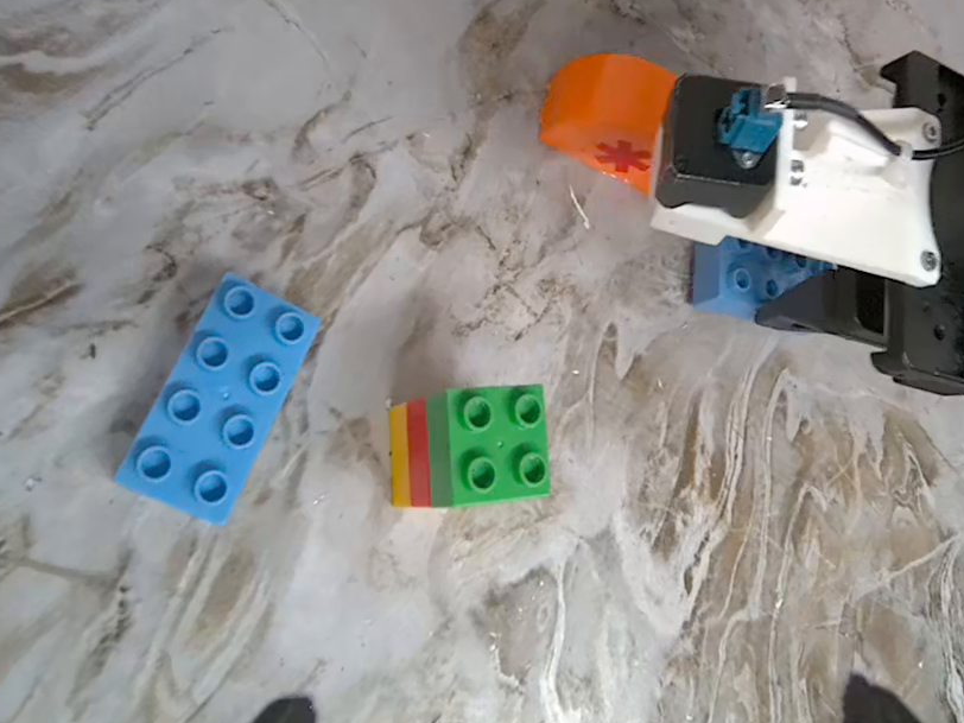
The estimated width of the green brick near (492, 425) is 3.5 centimetres.
Looking through the camera, the green brick near (492, 425) is about 23.4 centimetres away.
The distance from the camera to the bumpy blue brick near (744, 272) is 33.7 centimetres.
